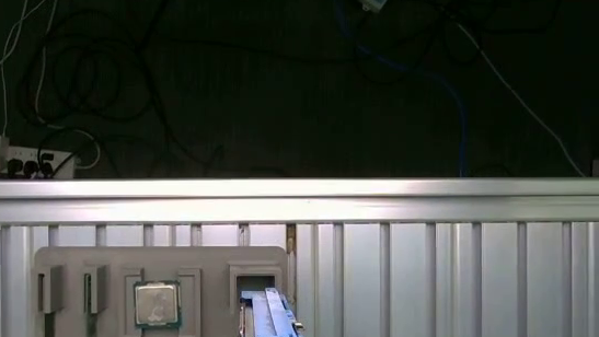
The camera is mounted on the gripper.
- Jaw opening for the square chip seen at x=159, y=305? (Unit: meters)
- Around 0.036 m.
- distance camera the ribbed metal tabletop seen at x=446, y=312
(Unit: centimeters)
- Around 37.0 cm.
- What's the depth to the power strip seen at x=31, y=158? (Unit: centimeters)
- Around 116.4 cm.
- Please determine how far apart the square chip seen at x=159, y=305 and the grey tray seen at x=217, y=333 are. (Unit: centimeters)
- Around 5.3 cm.
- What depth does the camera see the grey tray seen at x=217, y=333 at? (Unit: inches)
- Around 13.9 in.
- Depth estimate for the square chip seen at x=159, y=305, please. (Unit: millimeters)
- Around 342 mm.
